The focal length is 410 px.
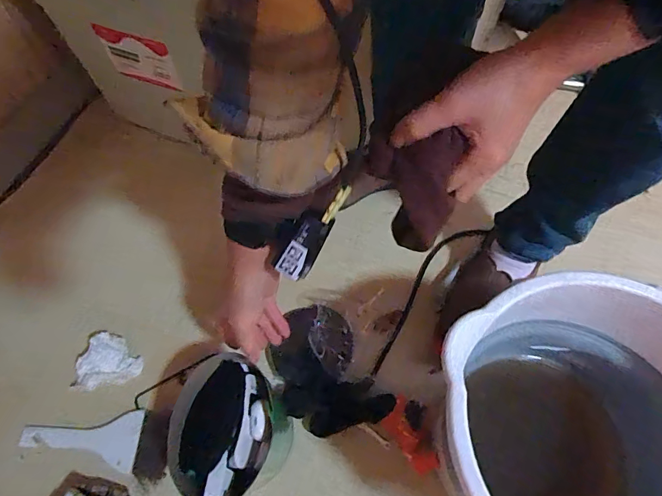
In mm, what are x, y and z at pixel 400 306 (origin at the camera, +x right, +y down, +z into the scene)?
(105, 88, 618)

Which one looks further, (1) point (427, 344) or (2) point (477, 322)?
(1) point (427, 344)

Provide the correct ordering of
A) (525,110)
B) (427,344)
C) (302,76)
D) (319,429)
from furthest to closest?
1. (427,344)
2. (319,429)
3. (525,110)
4. (302,76)

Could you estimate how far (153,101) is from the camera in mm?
806

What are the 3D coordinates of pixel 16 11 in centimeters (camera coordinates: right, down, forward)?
(-51.4, -38.7, 66.1)

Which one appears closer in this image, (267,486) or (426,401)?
(267,486)

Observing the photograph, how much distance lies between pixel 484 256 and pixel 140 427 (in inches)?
21.22

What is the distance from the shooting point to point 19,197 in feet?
2.365

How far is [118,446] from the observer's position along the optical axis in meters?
0.496

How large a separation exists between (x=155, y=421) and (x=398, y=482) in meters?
0.321

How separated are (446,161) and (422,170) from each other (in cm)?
1.8

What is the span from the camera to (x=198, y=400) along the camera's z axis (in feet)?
1.615

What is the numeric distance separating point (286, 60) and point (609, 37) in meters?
0.200

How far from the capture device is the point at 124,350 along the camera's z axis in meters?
0.550

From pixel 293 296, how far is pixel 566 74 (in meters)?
0.442

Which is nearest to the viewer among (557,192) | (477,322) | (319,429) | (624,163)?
(477,322)

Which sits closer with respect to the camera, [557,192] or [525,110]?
[525,110]

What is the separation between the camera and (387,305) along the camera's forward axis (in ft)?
2.029

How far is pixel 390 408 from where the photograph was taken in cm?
53.7

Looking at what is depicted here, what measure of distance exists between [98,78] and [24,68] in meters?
0.117

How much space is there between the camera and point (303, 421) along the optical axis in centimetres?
51.1

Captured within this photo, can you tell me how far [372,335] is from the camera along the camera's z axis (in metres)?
0.588

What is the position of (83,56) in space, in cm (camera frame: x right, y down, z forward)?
(-42.0, -32.5, 68.7)
